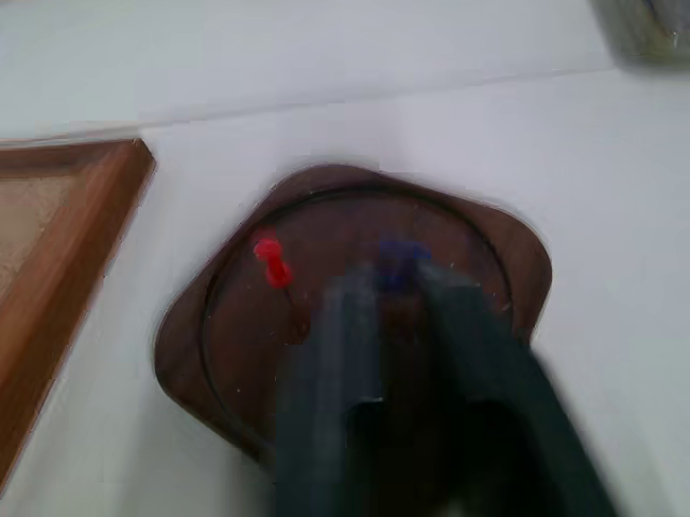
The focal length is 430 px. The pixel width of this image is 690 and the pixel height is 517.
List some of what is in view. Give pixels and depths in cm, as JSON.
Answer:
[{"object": "blue pin", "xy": [401, 256], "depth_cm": 11.6}, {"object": "red pin", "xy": [273, 262], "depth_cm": 10.4}]

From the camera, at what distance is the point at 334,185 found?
0.14 m

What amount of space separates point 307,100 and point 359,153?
4.4 centimetres

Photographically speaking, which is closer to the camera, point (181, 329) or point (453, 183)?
point (181, 329)

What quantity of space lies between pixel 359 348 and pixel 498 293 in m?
0.06

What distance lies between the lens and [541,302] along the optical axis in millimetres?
109

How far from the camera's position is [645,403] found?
0.309 feet

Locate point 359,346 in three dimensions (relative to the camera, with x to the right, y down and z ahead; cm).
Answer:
(0.3, 1.4, 6.6)

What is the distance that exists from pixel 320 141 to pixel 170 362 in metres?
0.10

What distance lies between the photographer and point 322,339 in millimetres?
69

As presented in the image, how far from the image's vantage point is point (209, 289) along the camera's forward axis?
0.13m

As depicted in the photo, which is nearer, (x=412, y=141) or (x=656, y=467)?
(x=656, y=467)

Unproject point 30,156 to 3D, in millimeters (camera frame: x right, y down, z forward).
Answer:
(-128, -42, 176)

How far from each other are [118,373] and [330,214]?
0.253ft

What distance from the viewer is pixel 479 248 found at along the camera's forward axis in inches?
4.62

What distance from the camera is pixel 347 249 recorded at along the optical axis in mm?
122

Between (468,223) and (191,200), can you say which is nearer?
(468,223)

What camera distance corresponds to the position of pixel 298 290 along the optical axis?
11.7 centimetres
